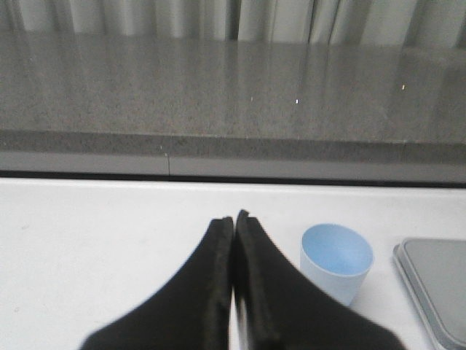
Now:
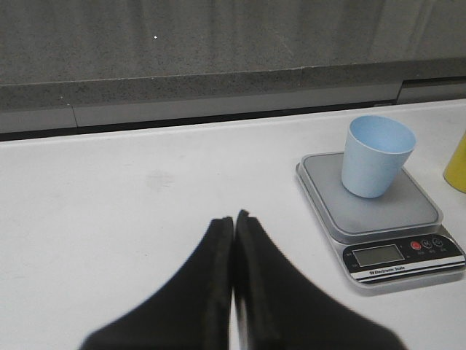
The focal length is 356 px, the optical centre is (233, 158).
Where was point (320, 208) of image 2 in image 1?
[425, 305]
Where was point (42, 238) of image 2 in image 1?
[124, 285]
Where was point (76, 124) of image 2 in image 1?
[169, 173]
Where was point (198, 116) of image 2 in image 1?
[285, 178]
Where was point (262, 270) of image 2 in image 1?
on the gripper
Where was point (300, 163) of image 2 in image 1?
[400, 245]
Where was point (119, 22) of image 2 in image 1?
[219, 83]
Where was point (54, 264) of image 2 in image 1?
hidden
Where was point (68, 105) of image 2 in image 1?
[166, 155]
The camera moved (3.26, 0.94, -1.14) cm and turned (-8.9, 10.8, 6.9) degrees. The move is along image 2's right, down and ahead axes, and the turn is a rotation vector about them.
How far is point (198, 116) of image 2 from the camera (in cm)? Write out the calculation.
Same point in image 1: (285, 178)
Lens distortion: small
With the camera's turn undone = (285, 178) rotated by (8.9, -10.8, -6.9) degrees = (216, 120)
Disparity in x = 216 - 198 = 18 px
Pixels from centre = 216 - 233 = -17 px
Depth = (focal length × move right - pixels from centre × move ahead) / disparity = (356 × 3.26 - (-17) × (-1.14)) / 18 = (1160.56 - 19.38) / 18 = 1141.18 / 18 = 63.4 cm
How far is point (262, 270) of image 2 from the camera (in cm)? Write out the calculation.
Same point in image 1: it moves with the camera, so can't triangulate
Depth by eye ≈ 8.3 cm
